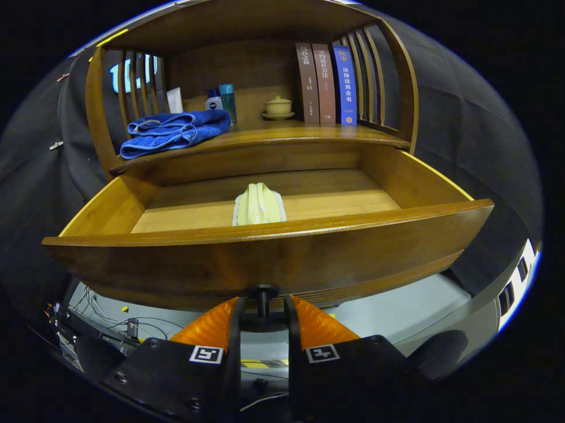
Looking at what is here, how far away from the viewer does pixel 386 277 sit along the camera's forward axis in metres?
0.145

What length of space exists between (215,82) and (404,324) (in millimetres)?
1115

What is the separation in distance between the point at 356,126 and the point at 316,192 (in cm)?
21.3

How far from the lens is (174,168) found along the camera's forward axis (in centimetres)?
36.9

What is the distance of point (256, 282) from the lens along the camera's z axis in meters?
0.127

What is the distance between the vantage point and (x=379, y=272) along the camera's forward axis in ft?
0.458

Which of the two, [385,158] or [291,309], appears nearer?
[291,309]

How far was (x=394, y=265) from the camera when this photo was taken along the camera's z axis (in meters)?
0.136

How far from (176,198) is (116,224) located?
0.144m

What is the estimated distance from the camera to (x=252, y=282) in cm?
12.7

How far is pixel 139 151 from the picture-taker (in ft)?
0.825

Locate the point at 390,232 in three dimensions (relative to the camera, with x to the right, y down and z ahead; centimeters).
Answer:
(7.3, 1.5, 11.5)

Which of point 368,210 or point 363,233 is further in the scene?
point 368,210

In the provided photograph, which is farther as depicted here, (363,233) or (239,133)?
(239,133)

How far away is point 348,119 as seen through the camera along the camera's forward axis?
37.8cm

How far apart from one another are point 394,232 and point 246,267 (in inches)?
4.06

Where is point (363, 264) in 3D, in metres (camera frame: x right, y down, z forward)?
(0.061, 0.044, 0.129)
